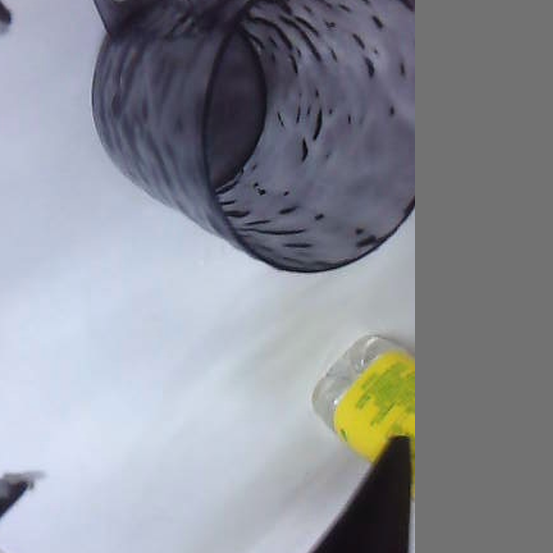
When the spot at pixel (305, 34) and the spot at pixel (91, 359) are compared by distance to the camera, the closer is the spot at pixel (305, 34).
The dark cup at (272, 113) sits 24.1 cm from the camera.
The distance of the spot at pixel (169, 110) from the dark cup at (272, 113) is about 9.7 cm.
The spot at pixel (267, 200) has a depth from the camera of 22.0 cm.
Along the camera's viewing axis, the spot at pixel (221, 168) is 24.4 cm out.
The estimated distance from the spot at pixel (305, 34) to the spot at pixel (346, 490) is 26.6 cm.
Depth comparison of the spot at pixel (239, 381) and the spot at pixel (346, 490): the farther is the spot at pixel (346, 490).
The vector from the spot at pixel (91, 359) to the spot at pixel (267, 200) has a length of 10.0 cm.
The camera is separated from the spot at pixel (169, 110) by 15.5 cm.
